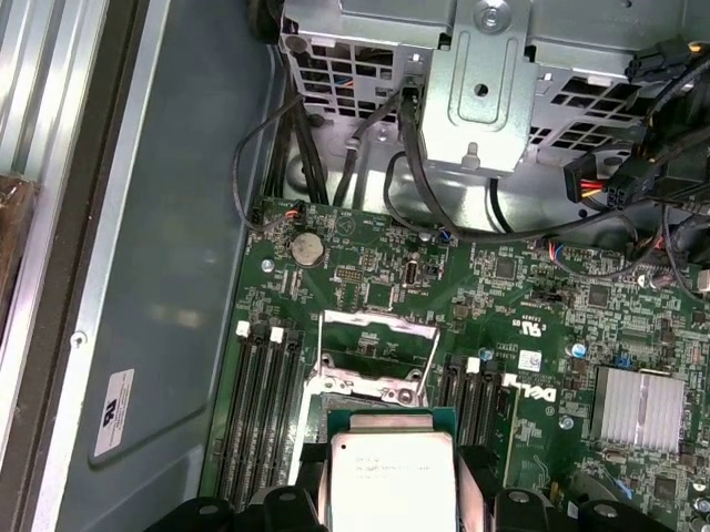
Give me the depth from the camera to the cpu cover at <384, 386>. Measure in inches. 10.2 in from the camera.
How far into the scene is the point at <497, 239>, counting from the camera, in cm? About 26.5 cm from the camera.
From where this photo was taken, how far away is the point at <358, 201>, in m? The depth is 0.295 m.
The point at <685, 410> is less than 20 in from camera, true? Yes
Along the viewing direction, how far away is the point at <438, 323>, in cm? About 27.0 cm from the camera.
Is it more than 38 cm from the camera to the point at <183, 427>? No
